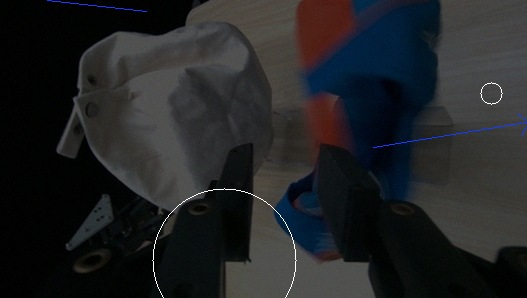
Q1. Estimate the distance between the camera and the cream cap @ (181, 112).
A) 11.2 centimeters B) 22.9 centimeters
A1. B)

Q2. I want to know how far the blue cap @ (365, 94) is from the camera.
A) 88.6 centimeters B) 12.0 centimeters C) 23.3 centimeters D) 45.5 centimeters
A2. B)

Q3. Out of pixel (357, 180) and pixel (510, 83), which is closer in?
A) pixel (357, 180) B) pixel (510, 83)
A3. A)

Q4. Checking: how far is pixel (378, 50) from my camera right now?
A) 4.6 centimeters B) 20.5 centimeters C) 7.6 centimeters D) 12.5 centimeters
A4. D)

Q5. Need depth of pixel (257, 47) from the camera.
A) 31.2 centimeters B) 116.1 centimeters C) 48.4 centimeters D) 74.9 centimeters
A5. C)

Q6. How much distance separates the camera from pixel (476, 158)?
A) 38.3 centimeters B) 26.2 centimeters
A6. B)

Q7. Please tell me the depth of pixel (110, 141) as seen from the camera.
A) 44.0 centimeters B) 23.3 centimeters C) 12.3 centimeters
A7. B)

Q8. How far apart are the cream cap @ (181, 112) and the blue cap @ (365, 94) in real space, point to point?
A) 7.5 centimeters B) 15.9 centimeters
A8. B)

